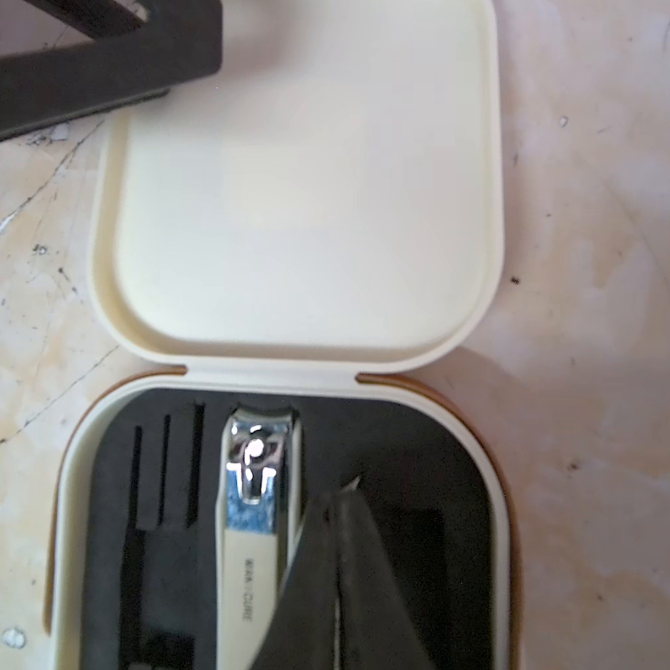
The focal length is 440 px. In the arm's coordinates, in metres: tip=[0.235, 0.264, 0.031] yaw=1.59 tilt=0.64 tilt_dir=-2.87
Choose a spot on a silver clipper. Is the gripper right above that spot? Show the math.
Silver clipper: at (258, 509)
Spot straight below the gripper: (348, 501)
Error right in the picture ≈ -0.018 m
Error up in the picture ≈ 0.002 m
Picture right, in the arm's axes = (cos(yaw), sin(yaw)) = (cos(1.59), sin(1.59)) = (-0.019, 1.000)
Picture up, in the arm's axes = (-sin(yaw), cos(yaw)) = (-1.000, -0.019)
Move = error right × picture right + error up × picture up = -0.018 × (-0.019, 1.000) + 0.002 × (-1.000, -0.019) = (-0.002, -0.018) m
Target = tip + move = (0.235, 0.264) + (-0.002, -0.018) = (0.233, 0.246) m
Distance to move = √((-0.002)² + (-0.018)²) = 0.018 m
Lined up (within 0.02 m)? 0.018 < 0.02, so yes
